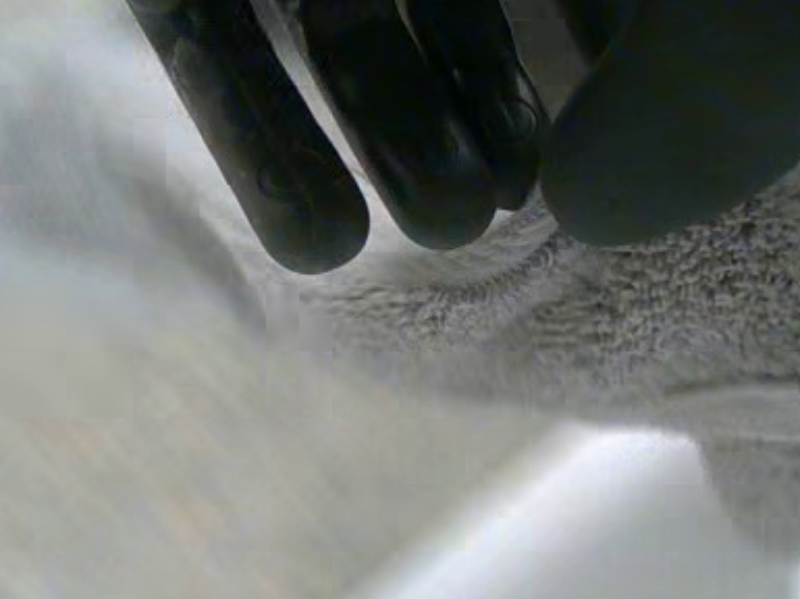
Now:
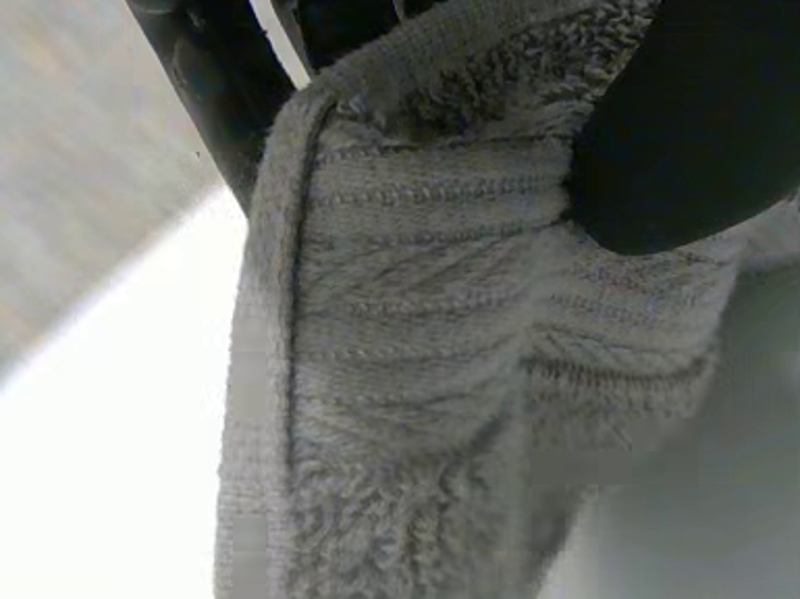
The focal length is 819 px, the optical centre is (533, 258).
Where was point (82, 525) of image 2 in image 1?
out of view
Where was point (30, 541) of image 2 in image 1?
out of view
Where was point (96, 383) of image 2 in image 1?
out of view
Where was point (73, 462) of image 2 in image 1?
out of view
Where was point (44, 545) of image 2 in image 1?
out of view
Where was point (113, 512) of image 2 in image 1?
out of view
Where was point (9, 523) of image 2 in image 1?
out of view
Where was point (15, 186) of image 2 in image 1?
out of view
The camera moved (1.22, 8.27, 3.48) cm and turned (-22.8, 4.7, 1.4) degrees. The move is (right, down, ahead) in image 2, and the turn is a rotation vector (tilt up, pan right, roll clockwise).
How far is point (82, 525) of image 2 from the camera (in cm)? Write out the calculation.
Match in image 1: out of view, so can't triangulate
Estimated depth ≈ 37.2 cm
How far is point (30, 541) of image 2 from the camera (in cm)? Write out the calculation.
Match in image 1: out of view, so can't triangulate
Estimated depth ≈ 39.2 cm
